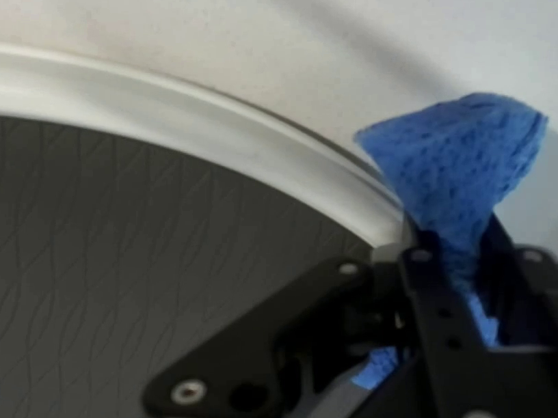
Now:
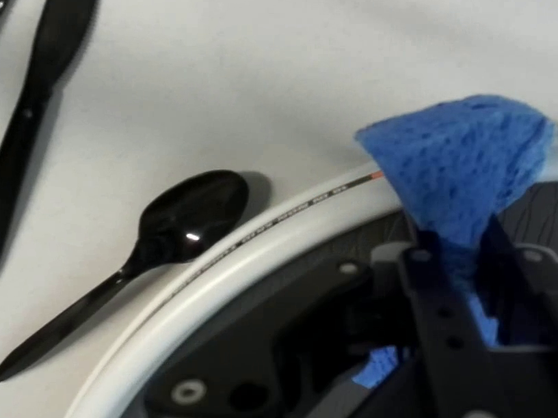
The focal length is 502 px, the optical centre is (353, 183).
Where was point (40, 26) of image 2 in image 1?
out of view
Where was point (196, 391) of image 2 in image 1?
on the gripper
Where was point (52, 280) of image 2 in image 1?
out of view
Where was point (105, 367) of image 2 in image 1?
out of view
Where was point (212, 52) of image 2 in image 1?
out of view
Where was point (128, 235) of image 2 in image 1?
out of view
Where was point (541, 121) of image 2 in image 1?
moved
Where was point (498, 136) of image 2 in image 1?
moved
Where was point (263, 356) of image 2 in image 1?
on the gripper
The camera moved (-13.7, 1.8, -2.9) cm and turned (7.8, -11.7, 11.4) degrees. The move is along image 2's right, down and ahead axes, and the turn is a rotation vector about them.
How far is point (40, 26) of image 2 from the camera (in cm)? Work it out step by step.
Match in image 1: out of view, so can't triangulate
Depth by eye: about 17.7 cm
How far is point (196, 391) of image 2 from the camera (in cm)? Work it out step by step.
Match in image 1: it moves with the camera, so can't triangulate
Depth by eye: about 8.2 cm
